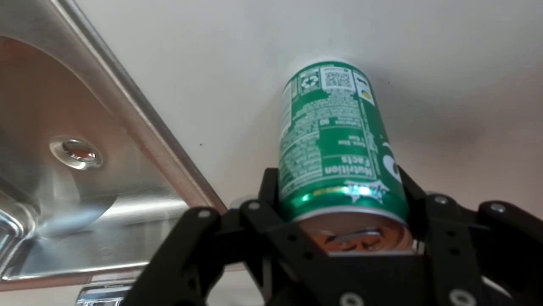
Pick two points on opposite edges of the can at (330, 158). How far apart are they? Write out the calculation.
True size: about 5.0 cm
Endpoints: (279, 164), (391, 152)
Size in pixels = sqrt((391 - 279)^2 + (164 - 152)^2) = 113 px
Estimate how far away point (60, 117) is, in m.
0.376
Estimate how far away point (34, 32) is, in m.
0.175
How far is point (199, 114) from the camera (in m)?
0.215
